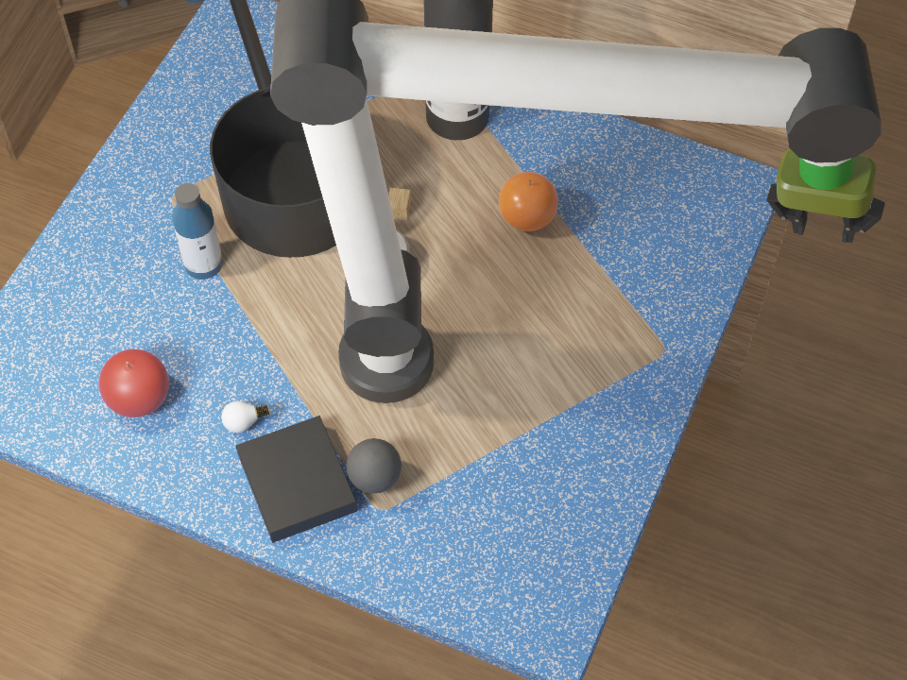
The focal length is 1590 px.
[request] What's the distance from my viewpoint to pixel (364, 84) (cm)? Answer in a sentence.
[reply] The z-distance from the camera to pixel (364, 84) is 148 cm.
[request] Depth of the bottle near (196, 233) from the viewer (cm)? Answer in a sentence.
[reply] The bottle near (196, 233) lies at roughly 198 cm from the camera.
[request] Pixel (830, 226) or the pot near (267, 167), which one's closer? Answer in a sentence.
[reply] Between the pot near (267, 167) and pixel (830, 226), the lens is nearest to the pot near (267, 167).
